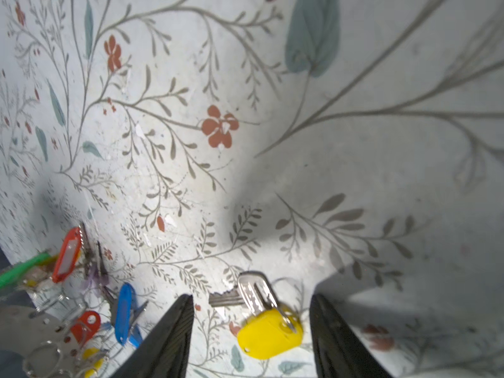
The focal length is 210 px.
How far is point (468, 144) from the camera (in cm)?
5.6
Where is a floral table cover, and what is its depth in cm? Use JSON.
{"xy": [333, 145], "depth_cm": 7.2}
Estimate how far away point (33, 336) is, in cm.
17.2
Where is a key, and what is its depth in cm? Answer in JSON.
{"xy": [226, 299], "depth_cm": 12.8}
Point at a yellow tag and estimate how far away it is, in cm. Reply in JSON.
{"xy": [266, 337], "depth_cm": 11.5}
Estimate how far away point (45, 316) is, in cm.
18.4
